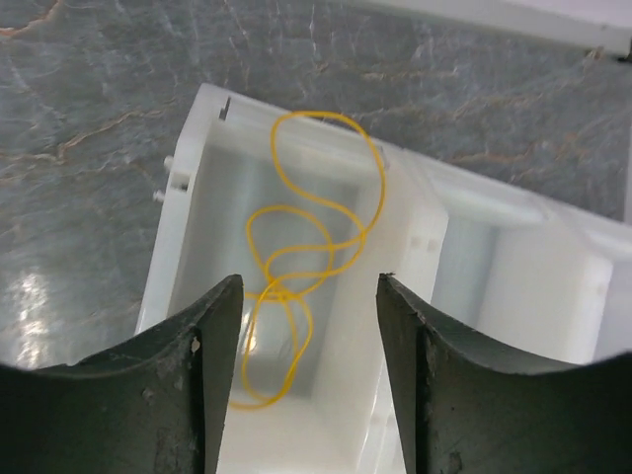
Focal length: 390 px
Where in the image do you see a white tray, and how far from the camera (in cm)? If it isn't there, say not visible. x=182, y=231, 15.7 cm
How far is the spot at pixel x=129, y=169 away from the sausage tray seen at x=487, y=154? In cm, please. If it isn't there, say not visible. not visible
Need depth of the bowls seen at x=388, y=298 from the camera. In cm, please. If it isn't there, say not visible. not visible
